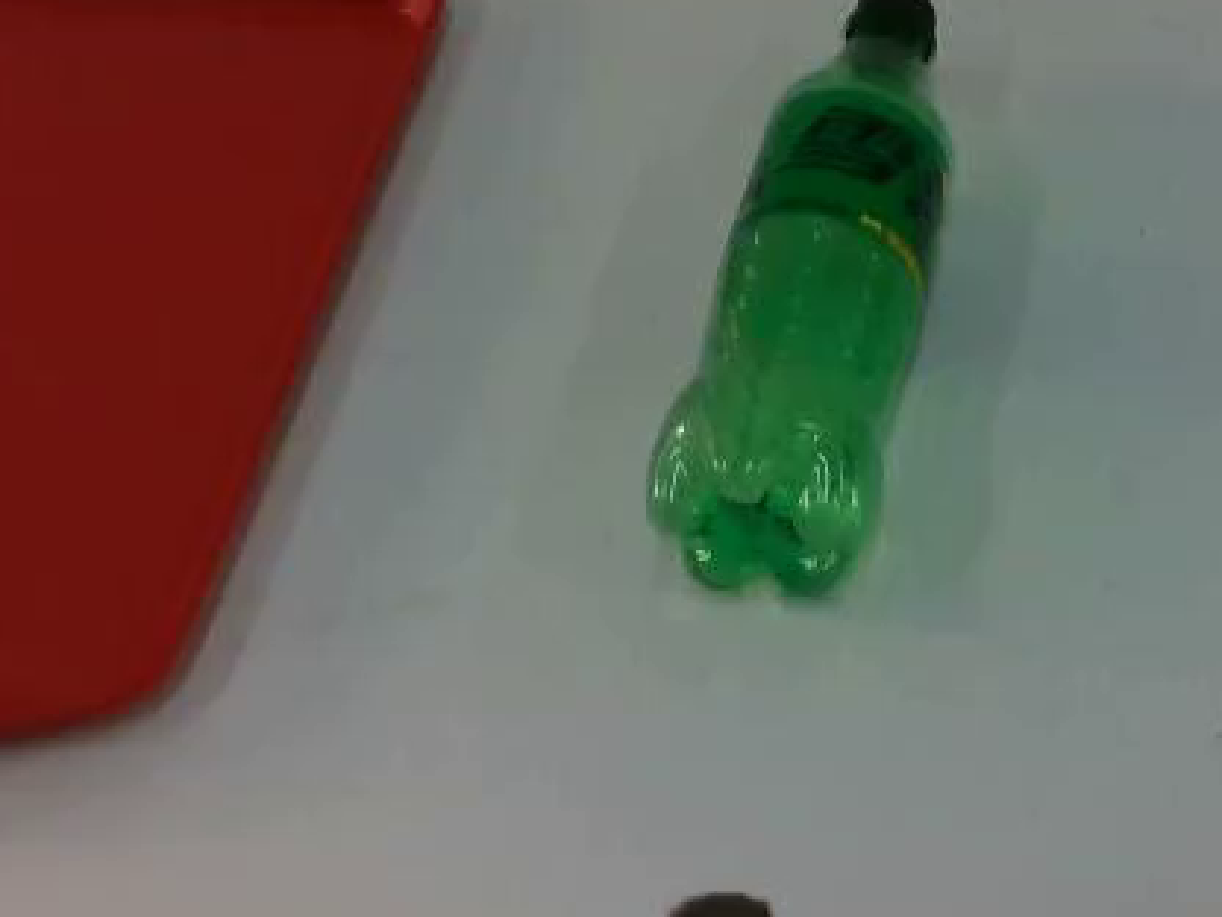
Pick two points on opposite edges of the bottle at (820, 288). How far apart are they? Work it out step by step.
Real span ~ 6.0 cm
Edge pixels: (723, 266), (923, 311)
Span in pixels = sqrt((923 - 723)**2 + (311 - 266)**2) = 205 px
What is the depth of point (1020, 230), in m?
0.59
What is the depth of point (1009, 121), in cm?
63.0
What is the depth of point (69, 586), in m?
0.50
